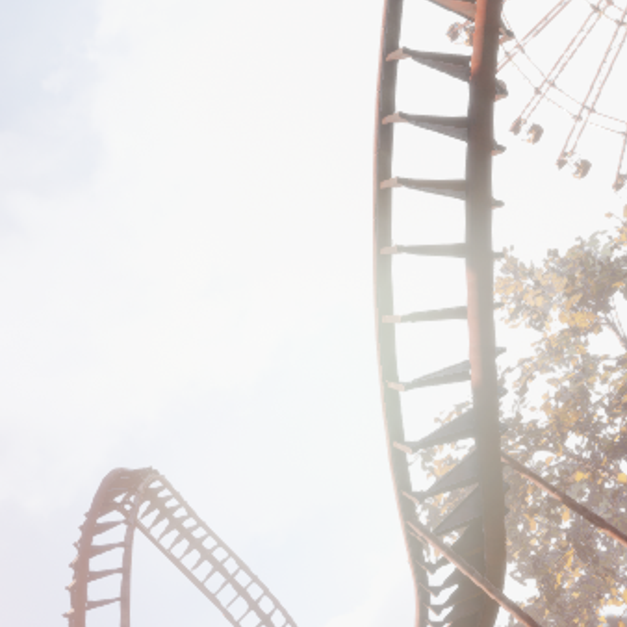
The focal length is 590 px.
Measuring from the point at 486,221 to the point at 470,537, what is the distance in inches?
219

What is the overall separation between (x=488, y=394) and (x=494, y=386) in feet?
0.44

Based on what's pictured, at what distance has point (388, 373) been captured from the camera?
28.7 feet

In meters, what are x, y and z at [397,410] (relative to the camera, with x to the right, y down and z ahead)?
(1.25, 1.48, 8.94)

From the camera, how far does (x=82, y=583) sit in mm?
17975

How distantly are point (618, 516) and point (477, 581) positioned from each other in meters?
69.8

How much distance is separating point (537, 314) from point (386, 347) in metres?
59.3

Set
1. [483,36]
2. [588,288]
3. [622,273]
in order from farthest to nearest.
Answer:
[588,288]
[622,273]
[483,36]

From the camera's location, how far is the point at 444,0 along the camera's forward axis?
8.82 metres

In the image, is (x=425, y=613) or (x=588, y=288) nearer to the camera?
(x=425, y=613)

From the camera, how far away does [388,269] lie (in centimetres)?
870

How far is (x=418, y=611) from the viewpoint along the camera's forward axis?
11.8 metres

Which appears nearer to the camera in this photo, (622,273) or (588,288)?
(622,273)

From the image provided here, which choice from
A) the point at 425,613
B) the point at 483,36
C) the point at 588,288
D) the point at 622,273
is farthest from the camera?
the point at 588,288

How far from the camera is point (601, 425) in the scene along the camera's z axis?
5220 centimetres

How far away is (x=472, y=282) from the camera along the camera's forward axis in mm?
8493

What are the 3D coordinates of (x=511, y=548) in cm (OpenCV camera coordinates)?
(2498, 2997, 7606)

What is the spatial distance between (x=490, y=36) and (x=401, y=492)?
6846 millimetres

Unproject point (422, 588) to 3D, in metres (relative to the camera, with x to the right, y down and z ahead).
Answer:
(2.02, 5.18, 11.09)

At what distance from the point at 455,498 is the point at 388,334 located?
42.9 metres

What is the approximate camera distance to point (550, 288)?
2440 inches

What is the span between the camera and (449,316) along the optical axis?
8.56m
